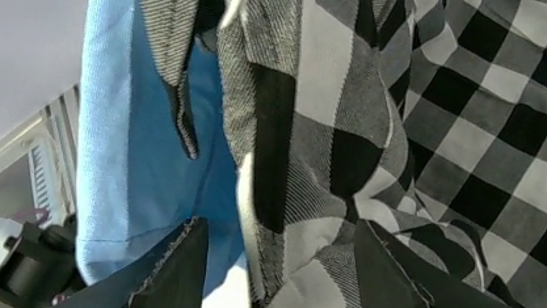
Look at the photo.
(1) Determine how far the end effector tips are from the black-and-white check shirt seen at [486, 84]. Say it as you would aloud.
Solution: thirty-nine centimetres
